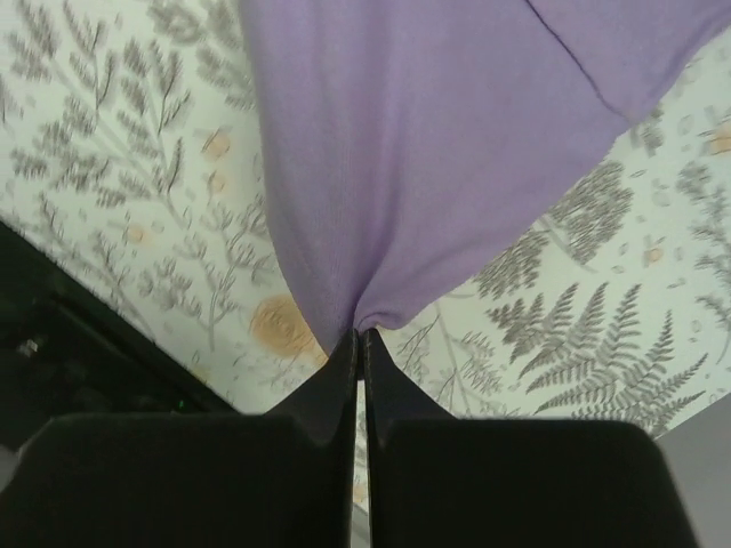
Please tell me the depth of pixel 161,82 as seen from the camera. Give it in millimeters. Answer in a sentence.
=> The z-distance from the camera to pixel 161,82 is 216 mm.
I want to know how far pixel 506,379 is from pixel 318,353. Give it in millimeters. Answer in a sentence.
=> The 3D distance between pixel 506,379 and pixel 318,353 comes to 119 mm.
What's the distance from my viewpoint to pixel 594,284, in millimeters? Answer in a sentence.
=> The picture puts pixel 594,284 at a depth of 260 mm.
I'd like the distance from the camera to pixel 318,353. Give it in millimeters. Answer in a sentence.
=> The depth of pixel 318,353 is 272 mm.
